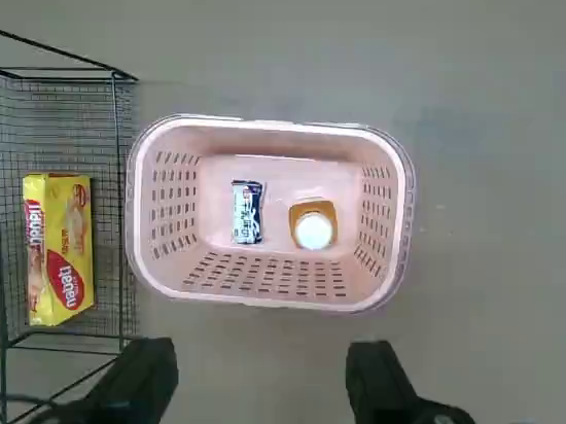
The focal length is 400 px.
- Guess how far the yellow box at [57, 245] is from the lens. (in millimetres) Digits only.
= 535
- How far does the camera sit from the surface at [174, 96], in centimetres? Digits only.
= 58.3
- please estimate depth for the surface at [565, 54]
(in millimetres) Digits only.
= 538
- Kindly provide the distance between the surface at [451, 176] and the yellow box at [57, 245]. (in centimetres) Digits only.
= 55.3
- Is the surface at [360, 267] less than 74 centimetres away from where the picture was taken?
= yes
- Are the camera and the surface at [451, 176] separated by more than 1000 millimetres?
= no
